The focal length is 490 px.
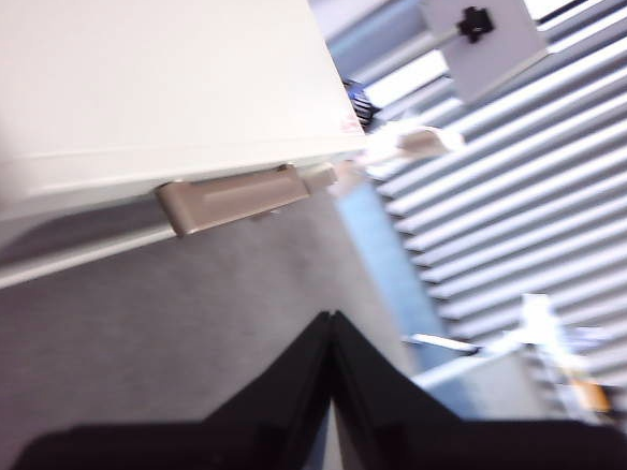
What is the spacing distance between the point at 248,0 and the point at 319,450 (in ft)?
1.121

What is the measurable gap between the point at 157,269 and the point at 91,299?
7.6 centimetres

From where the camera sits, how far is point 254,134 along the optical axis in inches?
11.79

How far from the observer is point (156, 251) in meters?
0.472

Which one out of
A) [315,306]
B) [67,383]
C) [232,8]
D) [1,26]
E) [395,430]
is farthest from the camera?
[315,306]

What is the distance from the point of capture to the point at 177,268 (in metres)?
0.486

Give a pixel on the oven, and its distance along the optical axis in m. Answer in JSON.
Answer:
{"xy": [140, 69], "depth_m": 0.233}

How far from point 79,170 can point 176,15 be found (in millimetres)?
132

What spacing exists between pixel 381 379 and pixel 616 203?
2902mm

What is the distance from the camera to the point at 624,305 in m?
2.519

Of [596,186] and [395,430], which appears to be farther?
[596,186]

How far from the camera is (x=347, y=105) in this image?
456 mm

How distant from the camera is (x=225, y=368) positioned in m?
0.487

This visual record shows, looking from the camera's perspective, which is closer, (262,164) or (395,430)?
(395,430)

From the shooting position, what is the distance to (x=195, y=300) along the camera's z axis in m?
0.489

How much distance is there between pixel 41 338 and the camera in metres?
0.355

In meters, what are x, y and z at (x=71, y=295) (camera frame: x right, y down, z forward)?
(-0.186, 0.047, 0.385)

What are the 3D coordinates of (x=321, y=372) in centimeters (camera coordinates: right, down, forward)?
(0.2, 2.9, 10.3)
